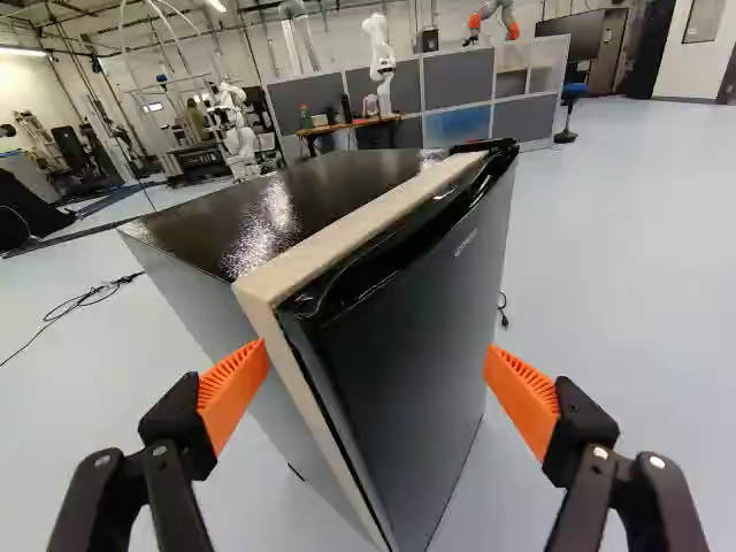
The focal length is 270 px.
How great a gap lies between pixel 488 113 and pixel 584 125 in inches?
95.81

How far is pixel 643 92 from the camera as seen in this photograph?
6.037 metres

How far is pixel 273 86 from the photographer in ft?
8.810

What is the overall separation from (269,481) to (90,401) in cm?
99.9

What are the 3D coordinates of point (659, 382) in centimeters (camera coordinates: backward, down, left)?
(-92.0, 32.5, -96.1)

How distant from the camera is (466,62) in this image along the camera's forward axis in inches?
119.00

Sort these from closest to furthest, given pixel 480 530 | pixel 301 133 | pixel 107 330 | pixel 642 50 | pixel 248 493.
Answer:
pixel 480 530 → pixel 248 493 → pixel 107 330 → pixel 301 133 → pixel 642 50

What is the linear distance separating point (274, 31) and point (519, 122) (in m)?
6.075

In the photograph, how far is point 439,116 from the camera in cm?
327.7

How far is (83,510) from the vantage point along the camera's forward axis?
3.15 inches

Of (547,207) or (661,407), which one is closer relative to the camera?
(661,407)

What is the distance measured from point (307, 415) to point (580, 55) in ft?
31.320

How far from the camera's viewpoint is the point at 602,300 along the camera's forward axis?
1272 millimetres

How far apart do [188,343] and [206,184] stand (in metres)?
4.748

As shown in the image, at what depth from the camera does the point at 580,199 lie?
7.303ft

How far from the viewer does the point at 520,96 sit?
3263 mm

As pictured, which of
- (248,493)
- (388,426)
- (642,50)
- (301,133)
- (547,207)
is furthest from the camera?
(642,50)

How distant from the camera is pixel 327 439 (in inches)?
11.76

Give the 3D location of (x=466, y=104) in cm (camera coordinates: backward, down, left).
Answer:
(-324.4, -218.6, -103.0)

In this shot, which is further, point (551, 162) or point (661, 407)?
point (551, 162)

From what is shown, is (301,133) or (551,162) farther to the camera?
(551,162)

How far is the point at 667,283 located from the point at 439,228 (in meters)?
1.678

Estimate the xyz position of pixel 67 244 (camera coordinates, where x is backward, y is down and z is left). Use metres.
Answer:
(-3.197, -0.525, 3.765)
